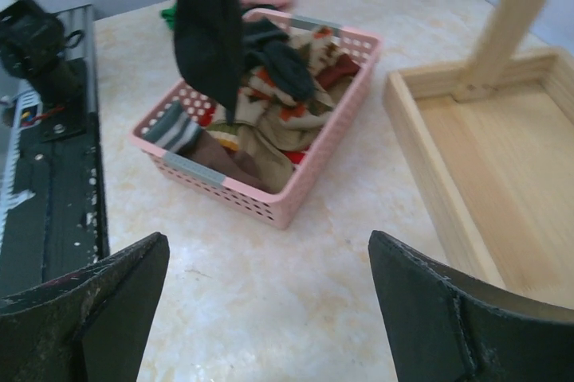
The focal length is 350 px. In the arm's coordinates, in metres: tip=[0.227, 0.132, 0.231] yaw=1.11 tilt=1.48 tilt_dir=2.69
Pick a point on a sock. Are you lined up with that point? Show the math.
Sock: pixel (172, 134)
Where the gripper would land, going straight down: (285, 346)
Gap right in the picture ~ -0.134 m
Gap up in the picture ~ 0.233 m
Picture right, in the arm's axes = (cos(yaw), sin(yaw)) = (cos(1.11), sin(1.11)) = (0.445, 0.896)
Picture up, in the arm's axes = (-sin(yaw), cos(yaw)) = (-0.896, 0.445)
Move = gap right * picture right + gap up * picture up = -0.134 * (0.445, 0.896) + 0.233 * (-0.896, 0.445) = (-0.268, -0.016) m
New position = tip + move = (0.227, 0.132) + (-0.268, -0.016) = (-0.041, 0.116) m
Distance to move = sqrt((-0.268)**2 + (-0.016)**2) = 0.268 m
Lined up (within 0.02 m)? 0.268 >= 0.02, so no
